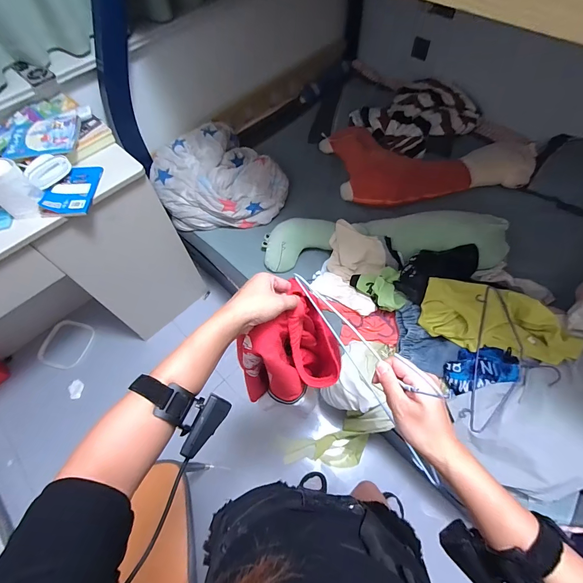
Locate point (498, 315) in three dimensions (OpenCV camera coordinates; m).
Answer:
(0.610, 0.072, 0.945)

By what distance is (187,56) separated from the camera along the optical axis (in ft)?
4.268

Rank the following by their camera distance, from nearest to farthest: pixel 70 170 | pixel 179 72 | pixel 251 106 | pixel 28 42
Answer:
pixel 70 170 < pixel 28 42 < pixel 179 72 < pixel 251 106

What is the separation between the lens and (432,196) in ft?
4.462

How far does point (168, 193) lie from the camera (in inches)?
51.10

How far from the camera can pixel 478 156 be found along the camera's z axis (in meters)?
1.347

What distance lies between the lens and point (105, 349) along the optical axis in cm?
148.0

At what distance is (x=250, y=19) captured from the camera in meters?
1.390

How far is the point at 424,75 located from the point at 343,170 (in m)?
0.766

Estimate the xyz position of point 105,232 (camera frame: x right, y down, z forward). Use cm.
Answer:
(-59.6, -18.9, 102.7)

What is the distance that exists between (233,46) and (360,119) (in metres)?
0.660

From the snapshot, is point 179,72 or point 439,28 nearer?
point 179,72

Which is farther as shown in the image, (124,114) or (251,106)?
(251,106)

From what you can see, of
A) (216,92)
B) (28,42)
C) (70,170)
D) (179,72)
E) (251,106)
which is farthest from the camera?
(251,106)

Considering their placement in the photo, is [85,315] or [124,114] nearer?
[124,114]

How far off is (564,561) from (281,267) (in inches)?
40.99

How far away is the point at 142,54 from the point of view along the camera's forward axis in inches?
45.67

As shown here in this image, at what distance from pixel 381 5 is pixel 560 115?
3.353 feet

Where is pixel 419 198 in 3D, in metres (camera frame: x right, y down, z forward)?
(0.542, -0.393, 1.356)

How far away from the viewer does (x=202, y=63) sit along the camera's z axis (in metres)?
1.360

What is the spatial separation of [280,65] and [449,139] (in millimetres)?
900

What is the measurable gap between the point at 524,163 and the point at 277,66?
121.6 centimetres

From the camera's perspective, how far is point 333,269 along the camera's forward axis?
1204mm
